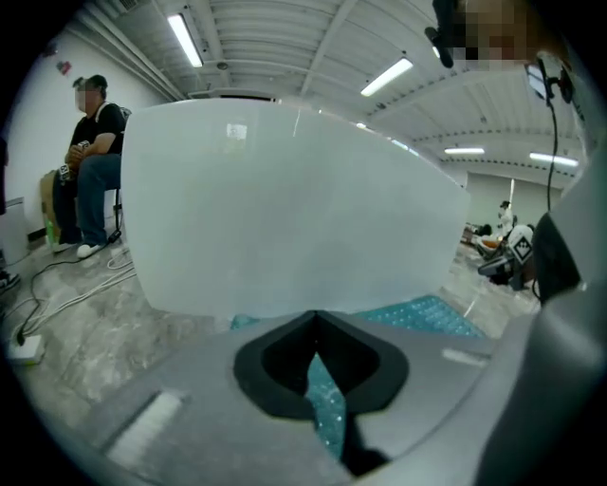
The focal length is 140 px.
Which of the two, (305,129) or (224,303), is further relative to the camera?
(224,303)

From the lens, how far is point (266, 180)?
0.288 meters

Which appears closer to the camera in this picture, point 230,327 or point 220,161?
point 220,161

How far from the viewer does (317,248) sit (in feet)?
1.222

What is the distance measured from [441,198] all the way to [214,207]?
0.756 m

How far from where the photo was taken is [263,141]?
0.849ft

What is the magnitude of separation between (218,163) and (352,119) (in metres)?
4.145

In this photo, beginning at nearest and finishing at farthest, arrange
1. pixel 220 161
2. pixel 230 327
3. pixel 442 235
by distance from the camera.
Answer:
pixel 220 161, pixel 230 327, pixel 442 235

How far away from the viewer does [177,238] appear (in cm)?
27.2

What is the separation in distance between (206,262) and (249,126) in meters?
0.330

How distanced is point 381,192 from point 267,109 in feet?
1.144

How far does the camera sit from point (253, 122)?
23.9cm

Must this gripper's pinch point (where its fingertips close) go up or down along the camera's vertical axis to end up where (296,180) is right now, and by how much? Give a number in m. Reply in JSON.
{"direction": "up", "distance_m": 0.186}

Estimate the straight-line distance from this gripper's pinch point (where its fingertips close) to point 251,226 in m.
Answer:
0.262

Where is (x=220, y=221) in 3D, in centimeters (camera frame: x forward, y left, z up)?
(29.0, 20.3, 4.2)

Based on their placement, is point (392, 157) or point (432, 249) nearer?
point (392, 157)

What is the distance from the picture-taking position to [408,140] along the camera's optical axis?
3.393 meters

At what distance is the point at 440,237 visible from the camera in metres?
0.513

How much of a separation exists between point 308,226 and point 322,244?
0.208 feet

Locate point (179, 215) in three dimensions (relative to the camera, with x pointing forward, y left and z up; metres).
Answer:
(0.259, 0.301, 0.056)

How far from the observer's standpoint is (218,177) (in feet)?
0.853

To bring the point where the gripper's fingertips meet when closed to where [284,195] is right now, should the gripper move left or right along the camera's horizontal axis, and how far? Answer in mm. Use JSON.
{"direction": "left", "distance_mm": 67}

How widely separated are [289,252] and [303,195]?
14.4 centimetres

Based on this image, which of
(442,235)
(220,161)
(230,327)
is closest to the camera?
(220,161)

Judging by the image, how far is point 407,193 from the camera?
15.29 inches

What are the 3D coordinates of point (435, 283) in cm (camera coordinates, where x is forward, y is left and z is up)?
(63.1, -70.1, -24.1)

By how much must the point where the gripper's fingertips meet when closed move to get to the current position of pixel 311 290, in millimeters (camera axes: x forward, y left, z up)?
(302, 5, -98)
